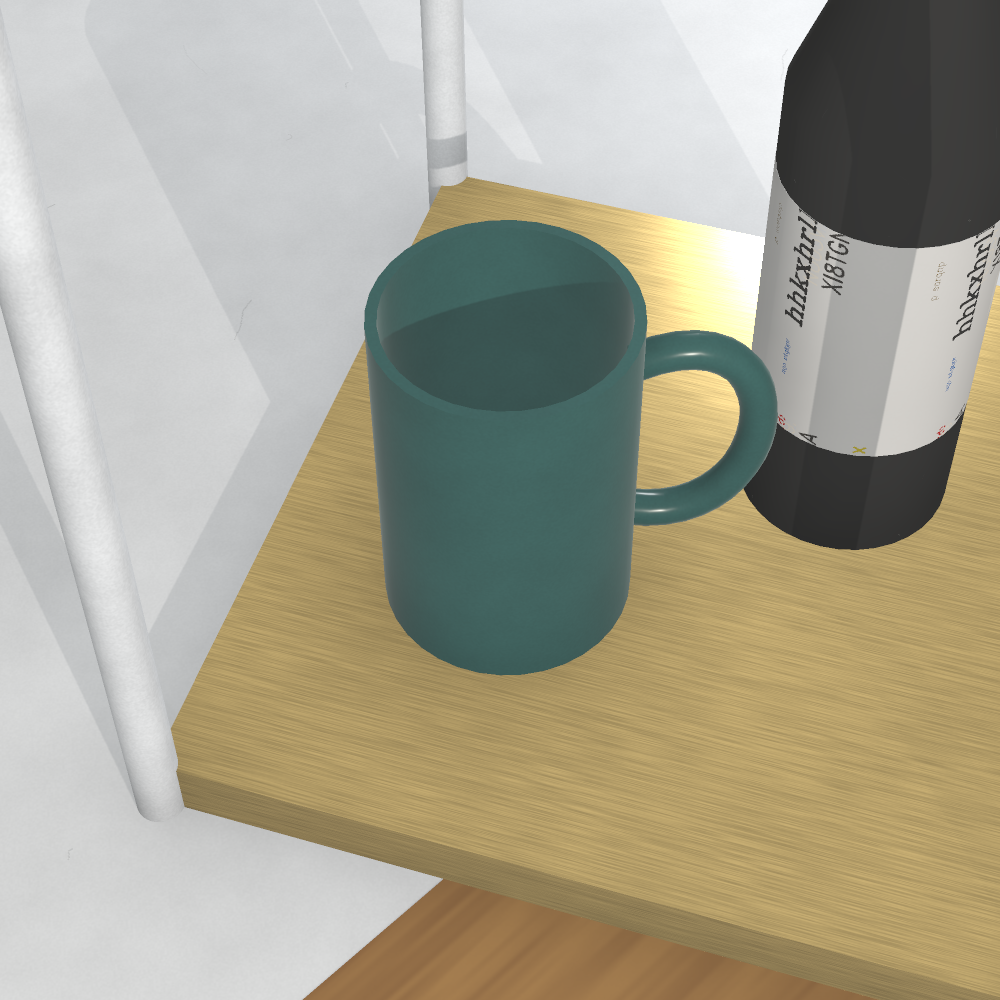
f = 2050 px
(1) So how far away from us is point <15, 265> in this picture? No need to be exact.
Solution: About 39 cm
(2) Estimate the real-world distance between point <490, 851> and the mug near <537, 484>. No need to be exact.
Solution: About 10 cm
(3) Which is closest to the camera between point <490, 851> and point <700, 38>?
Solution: Point <490, 851>
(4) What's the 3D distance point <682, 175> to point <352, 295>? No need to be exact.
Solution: About 12 cm
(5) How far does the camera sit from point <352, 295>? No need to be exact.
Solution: About 67 cm
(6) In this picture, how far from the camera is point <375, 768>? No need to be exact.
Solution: About 53 cm
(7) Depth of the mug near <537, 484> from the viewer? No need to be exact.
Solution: About 49 cm
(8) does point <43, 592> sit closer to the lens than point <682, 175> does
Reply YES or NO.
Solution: YES
